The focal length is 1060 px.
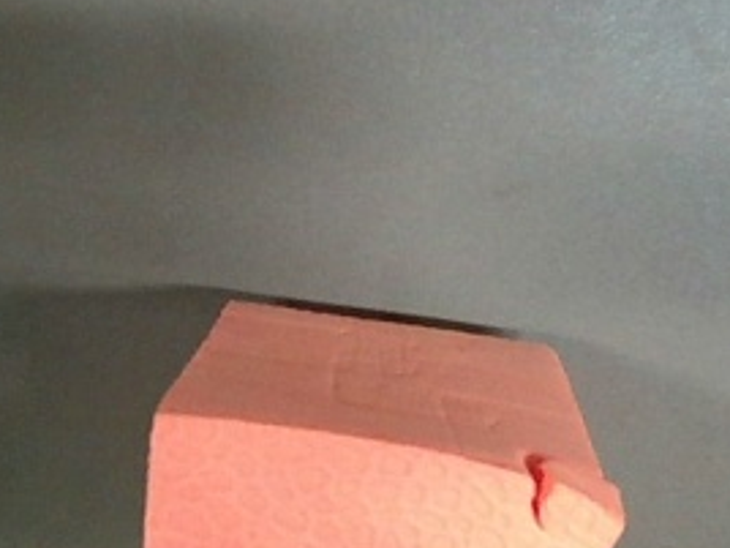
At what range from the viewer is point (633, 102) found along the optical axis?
196 millimetres

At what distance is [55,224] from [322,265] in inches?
2.02

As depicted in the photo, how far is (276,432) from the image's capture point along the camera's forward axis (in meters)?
0.127

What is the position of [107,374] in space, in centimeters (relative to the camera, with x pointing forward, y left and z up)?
(21.1, 5.0, -2.0)

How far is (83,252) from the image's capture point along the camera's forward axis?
20.5 centimetres

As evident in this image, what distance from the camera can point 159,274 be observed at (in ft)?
0.675

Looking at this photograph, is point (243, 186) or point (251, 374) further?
point (243, 186)

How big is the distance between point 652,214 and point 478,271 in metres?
0.035

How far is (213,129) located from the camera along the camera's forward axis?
0.652 ft

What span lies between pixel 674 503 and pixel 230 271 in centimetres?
10.2

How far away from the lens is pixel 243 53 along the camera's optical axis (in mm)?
195

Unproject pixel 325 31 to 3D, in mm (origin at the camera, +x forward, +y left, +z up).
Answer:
(194, 7, 45)

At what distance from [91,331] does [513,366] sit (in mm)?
86

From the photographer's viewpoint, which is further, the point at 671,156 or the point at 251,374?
the point at 671,156

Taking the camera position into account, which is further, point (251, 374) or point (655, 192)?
point (655, 192)

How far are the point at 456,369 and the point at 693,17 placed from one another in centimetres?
8.3

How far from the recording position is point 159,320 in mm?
208

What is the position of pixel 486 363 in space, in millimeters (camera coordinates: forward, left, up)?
(170, -20, -14)

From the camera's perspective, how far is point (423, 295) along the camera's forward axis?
0.206 meters

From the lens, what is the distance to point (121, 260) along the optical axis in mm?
205

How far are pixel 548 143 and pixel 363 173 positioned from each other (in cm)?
3.6
